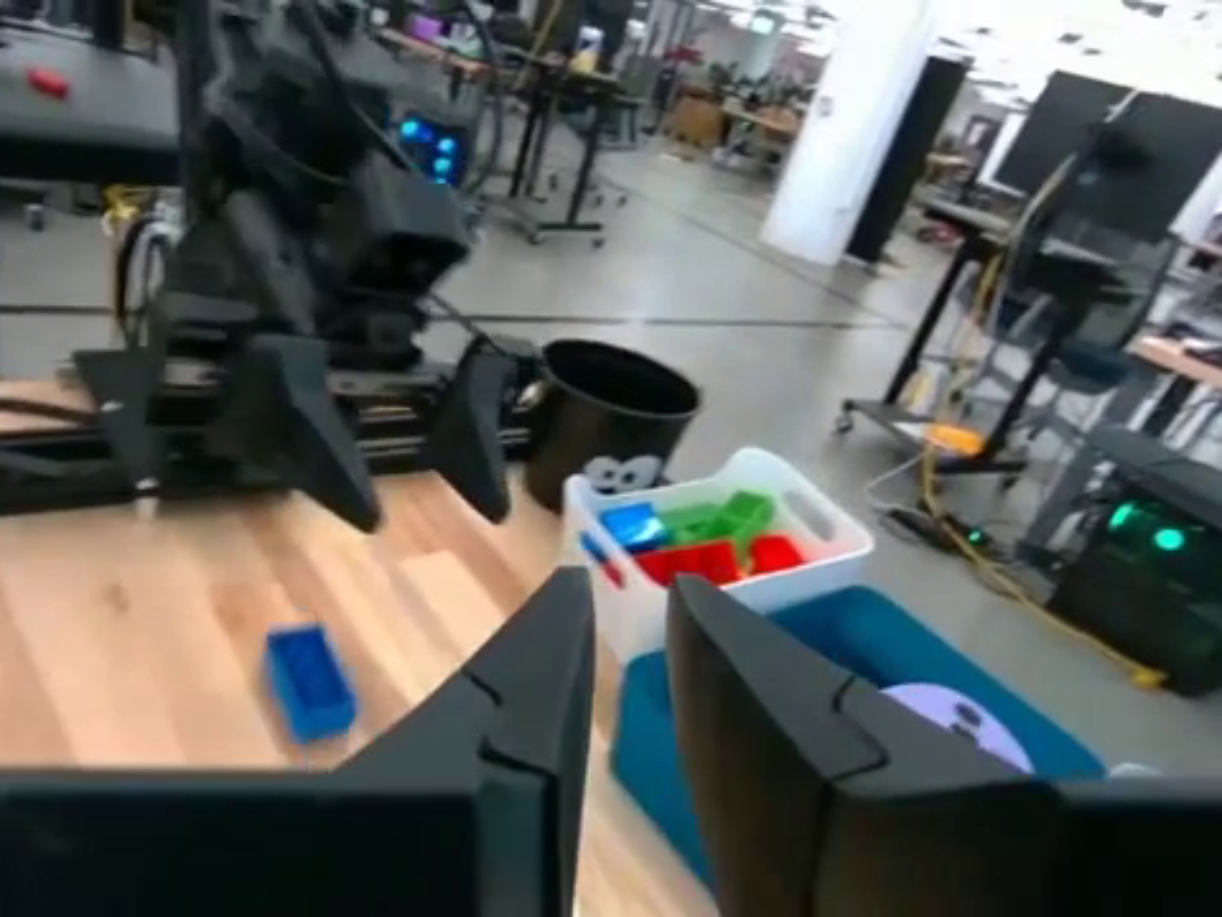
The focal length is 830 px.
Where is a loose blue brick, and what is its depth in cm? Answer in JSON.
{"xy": [309, 676], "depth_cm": 46.2}
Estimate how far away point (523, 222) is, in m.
5.150
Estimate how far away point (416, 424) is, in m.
0.727
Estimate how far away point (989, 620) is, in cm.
256.5
